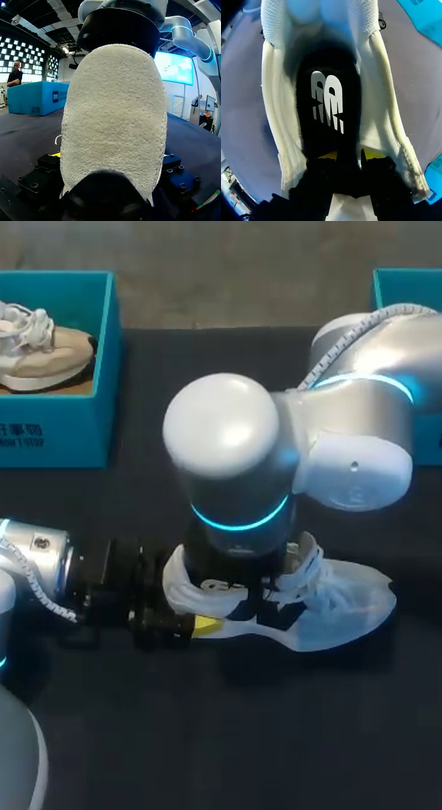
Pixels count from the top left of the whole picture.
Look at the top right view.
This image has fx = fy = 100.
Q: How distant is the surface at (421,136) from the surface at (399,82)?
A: ~132mm
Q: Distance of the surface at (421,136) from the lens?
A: ~134mm
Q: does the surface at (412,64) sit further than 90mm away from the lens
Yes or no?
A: yes
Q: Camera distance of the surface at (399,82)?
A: ~123mm
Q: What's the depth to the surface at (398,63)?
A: ~119mm
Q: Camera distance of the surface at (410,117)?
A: ~129mm
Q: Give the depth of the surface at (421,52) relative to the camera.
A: ~117mm
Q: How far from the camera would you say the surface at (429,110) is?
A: ~130mm
